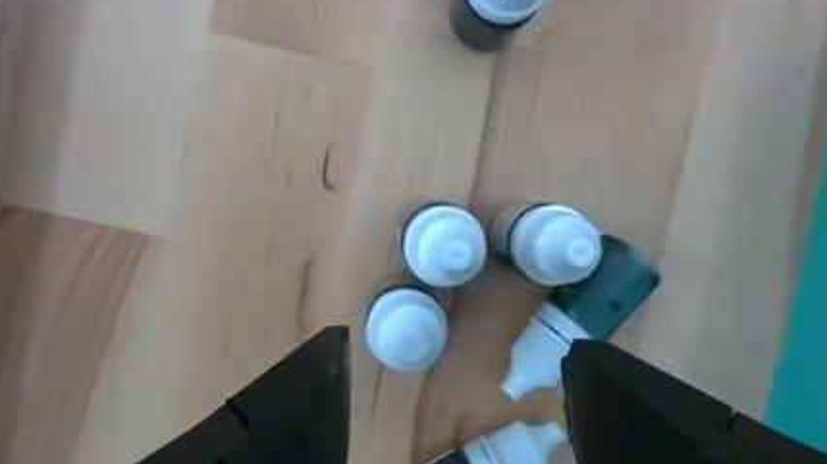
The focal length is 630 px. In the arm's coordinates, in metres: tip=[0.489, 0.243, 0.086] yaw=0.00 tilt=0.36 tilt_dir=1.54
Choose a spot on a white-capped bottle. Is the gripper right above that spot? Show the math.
White-capped bottle: at (542, 233)
Where the gripper would land: (455, 339)
Gap right in the picture ≈ 0.017 m
Gap up in the picture ≈ 0.022 m
Picture right, in the arm's axes = (cos(yaw), sin(yaw)) = (cos(0.00), sin(0.00)) = (1.000, 0.000)
Picture up, in the arm's axes = (-sin(yaw), cos(yaw)) = (0.000, 1.000)
Move = gap right × picture right + gap up × picture up = 0.017 × (1.000, 0.000) + 0.022 × (0.000, 1.000) = (0.017, 0.022) m
Target = tip + move = (0.489, 0.243) + (0.017, 0.022) = (0.506, 0.265) m
Distance to move = √(0.017² + 0.022²) = 0.028 m
Lined up (within 0.02 m)? 0.028 ≥ 0.02, so no
